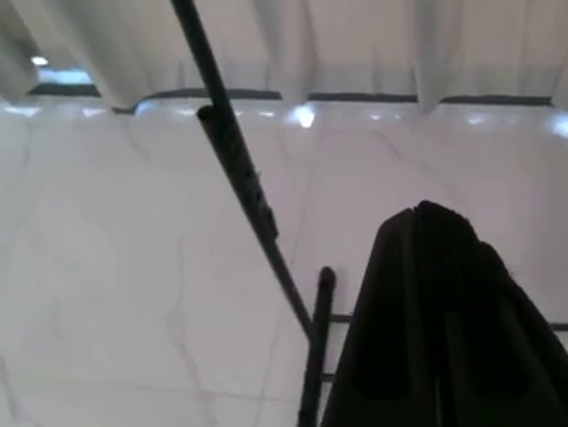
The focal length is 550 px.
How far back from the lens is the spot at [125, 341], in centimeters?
Around 138.5 cm.
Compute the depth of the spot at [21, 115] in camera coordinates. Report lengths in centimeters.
Around 193.0 cm.
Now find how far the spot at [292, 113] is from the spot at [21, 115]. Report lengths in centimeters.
Around 89.1 cm.
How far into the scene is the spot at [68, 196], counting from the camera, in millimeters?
Around 1693 mm.
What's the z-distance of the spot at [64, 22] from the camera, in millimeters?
Around 1564 mm.
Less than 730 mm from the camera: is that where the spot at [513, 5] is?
Nope.
